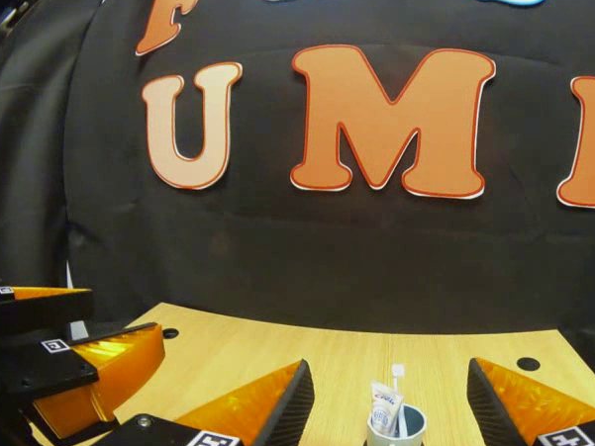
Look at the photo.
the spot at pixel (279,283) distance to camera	29.2 inches.
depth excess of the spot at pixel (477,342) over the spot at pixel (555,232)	4.7 inches.
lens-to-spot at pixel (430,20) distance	17.1 inches.
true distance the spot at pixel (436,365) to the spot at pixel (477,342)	5.6 inches.
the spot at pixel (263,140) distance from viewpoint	24.9 inches.
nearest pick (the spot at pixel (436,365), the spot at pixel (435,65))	The spot at pixel (435,65).
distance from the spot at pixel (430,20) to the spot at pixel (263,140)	16.7 inches.
